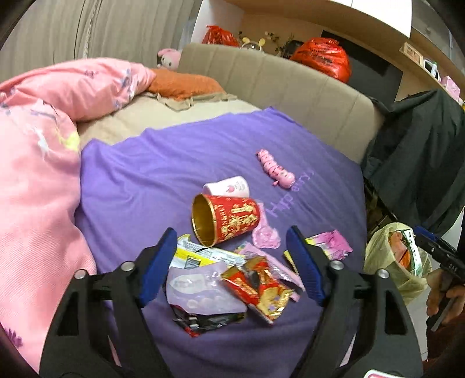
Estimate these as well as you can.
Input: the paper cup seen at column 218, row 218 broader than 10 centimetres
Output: no
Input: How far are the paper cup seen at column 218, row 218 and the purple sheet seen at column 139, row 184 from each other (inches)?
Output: 6.6
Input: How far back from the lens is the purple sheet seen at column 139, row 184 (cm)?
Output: 28.3
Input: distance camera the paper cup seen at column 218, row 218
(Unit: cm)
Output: 21.1
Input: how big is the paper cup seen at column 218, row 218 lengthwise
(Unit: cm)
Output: 9.7
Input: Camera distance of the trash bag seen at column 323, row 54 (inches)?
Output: 26.9
